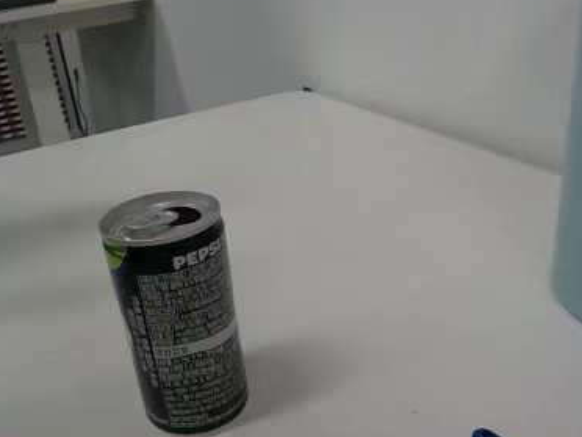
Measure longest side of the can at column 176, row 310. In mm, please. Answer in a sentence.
The overall length of the can at column 176, row 310 works out to 113 mm.

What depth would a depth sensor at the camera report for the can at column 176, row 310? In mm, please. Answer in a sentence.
In camera coordinates, the can at column 176, row 310 has a depth of 257 mm.

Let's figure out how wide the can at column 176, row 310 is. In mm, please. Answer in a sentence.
Side to side, the width of the can at column 176, row 310 is about 49 mm.

